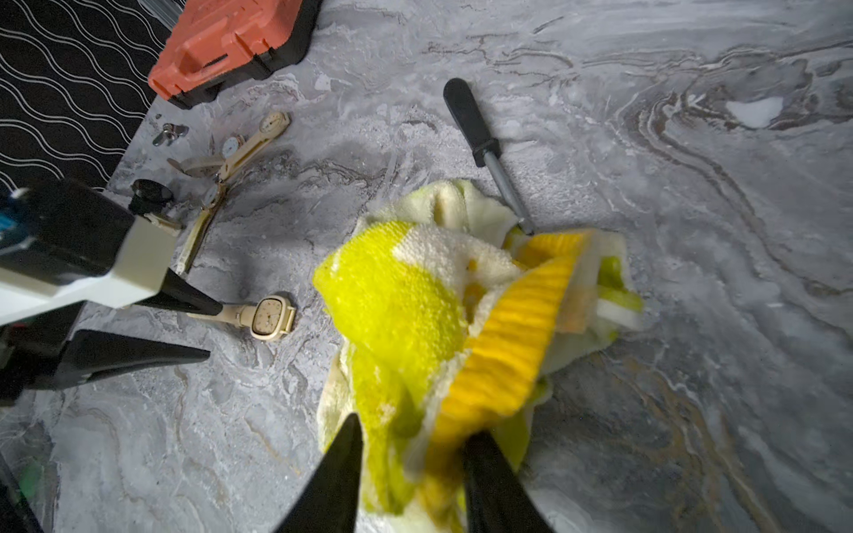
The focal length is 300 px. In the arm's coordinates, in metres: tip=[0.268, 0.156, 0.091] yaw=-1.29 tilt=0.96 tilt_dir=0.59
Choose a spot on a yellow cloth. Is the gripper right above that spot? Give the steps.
Yellow cloth: at (406, 305)
Where the gripper would land: (415, 430)
Offset right in the picture: about -0.004 m
Offset up in the picture: about 0.040 m
Picture right, in the arm's axes = (cos(yaw), sin(yaw)) = (cos(-1.29), sin(-1.29)) = (0.277, -0.961)
Picture up, in the arm's axes = (-sin(yaw), cos(yaw)) = (0.961, 0.277)
Move = offset right * picture right + offset up * picture up = -0.004 * (0.277, -0.961) + 0.040 * (0.961, 0.277) = (0.037, 0.015) m
Goal = tip + move = (0.268, 0.156) + (0.037, 0.015) = (0.305, 0.171) m
Distance to move = sqrt(0.037^2 + 0.015^2) = 0.040 m
Lined up (within 0.02 m)? 0.040 >= 0.02, so no
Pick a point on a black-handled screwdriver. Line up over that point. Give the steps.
Black-handled screwdriver: at (488, 157)
Where the gripper would land: (415, 430)
Offset right in the picture: about 0.026 m
Offset up in the picture: about 0.152 m
Picture right, in the arm's axes = (cos(yaw), sin(yaw)) = (cos(-1.29), sin(-1.29)) = (0.277, -0.961)
Picture up, in the arm's axes = (-sin(yaw), cos(yaw)) = (0.961, 0.277)
Move = offset right * picture right + offset up * picture up = 0.026 * (0.277, -0.961) + 0.152 * (0.961, 0.277) = (0.153, 0.017) m
Goal = tip + move = (0.268, 0.156) + (0.153, 0.017) = (0.421, 0.173) m
Distance to move = sqrt(0.153^2 + 0.017^2) = 0.154 m
Lined up to begin with (within 0.02 m)? 0.154 >= 0.02, so no
